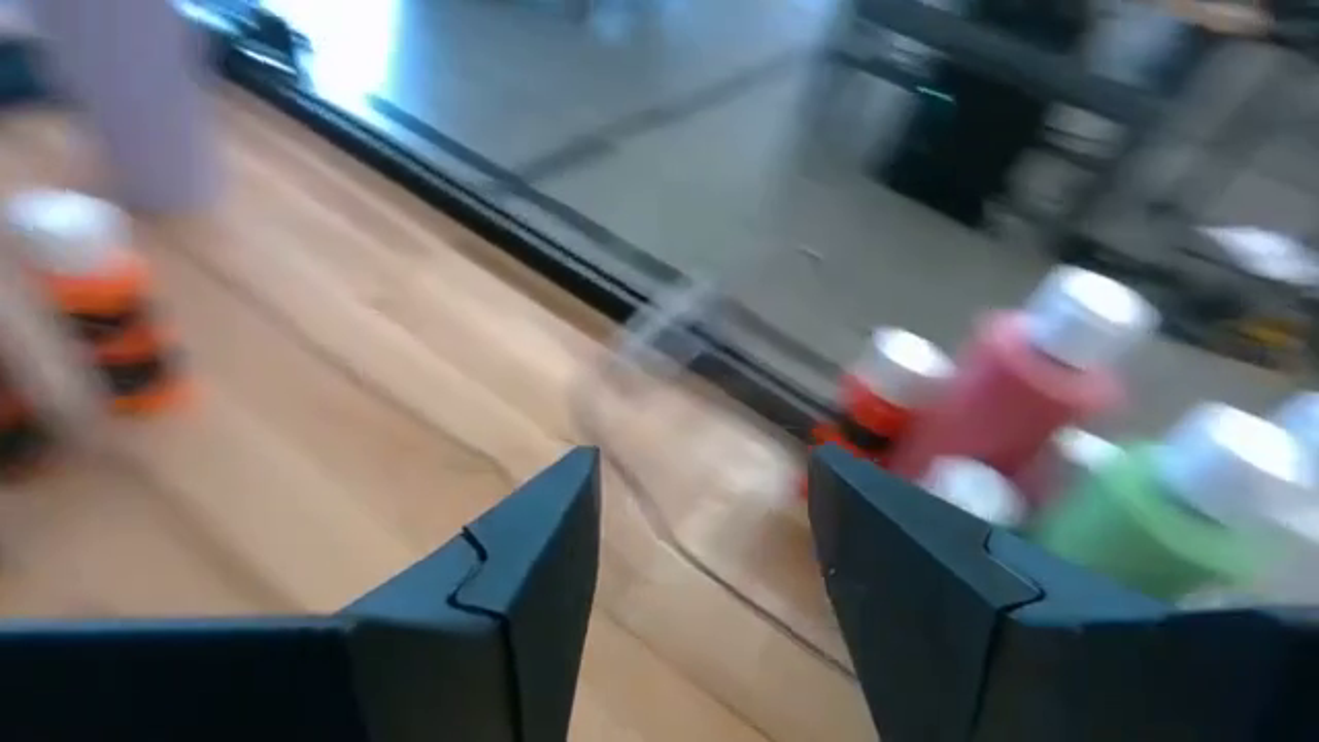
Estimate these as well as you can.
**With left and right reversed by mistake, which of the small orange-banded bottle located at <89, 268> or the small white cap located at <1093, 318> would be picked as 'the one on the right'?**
the small orange-banded bottle

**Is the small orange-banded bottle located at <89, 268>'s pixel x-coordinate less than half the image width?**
yes

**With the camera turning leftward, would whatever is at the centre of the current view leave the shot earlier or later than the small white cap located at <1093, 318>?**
later

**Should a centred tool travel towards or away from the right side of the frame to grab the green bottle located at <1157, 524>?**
towards

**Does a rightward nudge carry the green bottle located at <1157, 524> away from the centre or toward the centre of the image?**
away from the centre

